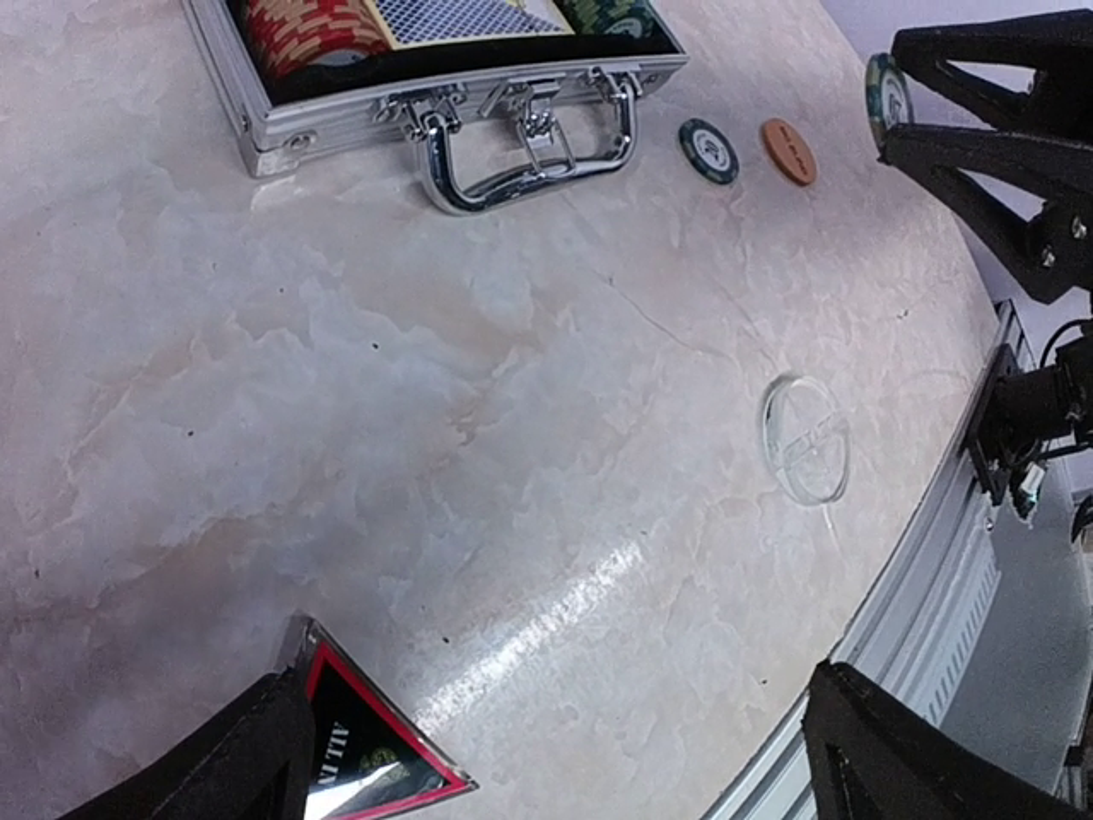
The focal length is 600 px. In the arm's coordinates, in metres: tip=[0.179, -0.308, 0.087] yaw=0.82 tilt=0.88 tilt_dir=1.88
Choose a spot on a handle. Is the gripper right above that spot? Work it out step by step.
Handle: at (543, 175)
Where the gripper would land: (412, 657)
Offset right in the picture ≈ 0.037 m
Offset up in the picture ≈ 0.164 m
Picture right, in the arm's axes = (cos(yaw), sin(yaw)) = (cos(0.82), sin(0.82)) = (0.682, 0.731)
Picture up, in the arm's axes = (-sin(yaw), cos(yaw)) = (-0.731, 0.682)
Move = offset right × picture right + offset up × picture up = 0.037 × (0.682, 0.731) + 0.164 × (-0.731, 0.682) = (-0.095, 0.139) m
Goal = tip + move = (0.179, -0.308) + (-0.095, 0.139) = (0.084, -0.169) m
Distance to move = √((-0.095)² + 0.139²) = 0.168 m
Lined up (within 0.02 m)? 0.168 ≥ 0.02, so no
